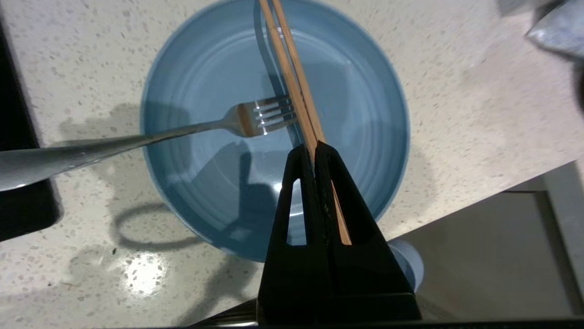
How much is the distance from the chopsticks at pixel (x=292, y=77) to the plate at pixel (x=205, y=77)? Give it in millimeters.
Just about 74 millimeters.
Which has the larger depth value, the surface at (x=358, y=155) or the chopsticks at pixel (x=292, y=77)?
Probably the surface at (x=358, y=155).
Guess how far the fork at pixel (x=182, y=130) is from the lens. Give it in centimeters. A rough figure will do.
22 centimeters from the camera.
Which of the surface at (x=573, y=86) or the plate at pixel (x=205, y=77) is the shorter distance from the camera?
The plate at pixel (x=205, y=77) is closer.
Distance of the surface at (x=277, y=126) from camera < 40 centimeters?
Yes.
